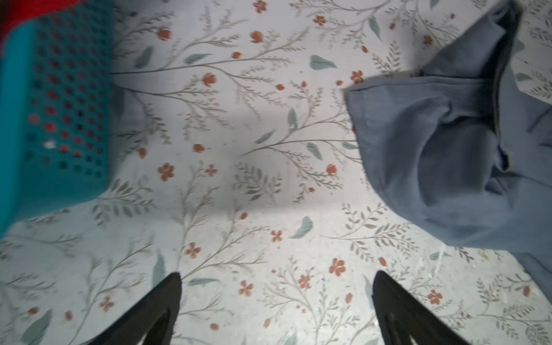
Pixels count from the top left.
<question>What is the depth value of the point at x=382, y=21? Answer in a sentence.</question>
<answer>That's 9.6 inches.</answer>
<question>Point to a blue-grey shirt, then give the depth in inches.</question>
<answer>x=448, y=149, 7.4 inches</answer>
